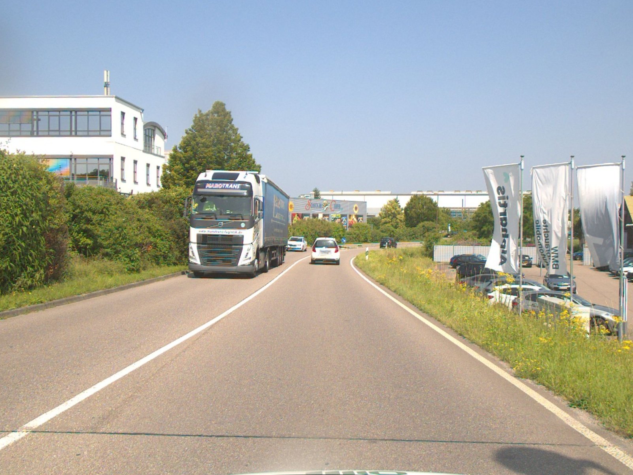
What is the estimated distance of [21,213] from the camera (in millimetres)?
14522

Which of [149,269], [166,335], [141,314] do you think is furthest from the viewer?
[149,269]

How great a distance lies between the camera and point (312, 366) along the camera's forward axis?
25.2 ft

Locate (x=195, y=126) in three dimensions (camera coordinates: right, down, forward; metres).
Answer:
(-8.94, -7.82, 47.35)

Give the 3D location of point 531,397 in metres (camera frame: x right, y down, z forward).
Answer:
(2.11, 1.49, 6.25)

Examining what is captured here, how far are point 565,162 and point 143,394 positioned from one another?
18526 millimetres

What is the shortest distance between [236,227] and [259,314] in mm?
11439

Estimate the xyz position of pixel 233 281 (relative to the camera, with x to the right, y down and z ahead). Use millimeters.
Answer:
(-2906, 1468, 22276)

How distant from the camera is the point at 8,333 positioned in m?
10.5

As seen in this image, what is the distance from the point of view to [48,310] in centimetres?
1370

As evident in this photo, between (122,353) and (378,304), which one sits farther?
(378,304)

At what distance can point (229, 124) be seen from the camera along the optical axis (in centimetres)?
4818

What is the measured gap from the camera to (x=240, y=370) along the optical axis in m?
7.40

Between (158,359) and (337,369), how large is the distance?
2.30 meters

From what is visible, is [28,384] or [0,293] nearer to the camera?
[28,384]

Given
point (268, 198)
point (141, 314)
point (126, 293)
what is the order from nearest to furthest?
point (141, 314)
point (126, 293)
point (268, 198)

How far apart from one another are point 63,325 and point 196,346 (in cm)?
377

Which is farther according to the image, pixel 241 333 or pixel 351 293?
pixel 351 293

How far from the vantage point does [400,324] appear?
11.5 meters

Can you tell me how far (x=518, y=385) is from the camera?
6731 mm

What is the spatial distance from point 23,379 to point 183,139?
4171cm

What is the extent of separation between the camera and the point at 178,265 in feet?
95.7

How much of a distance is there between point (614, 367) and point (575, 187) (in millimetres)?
15668
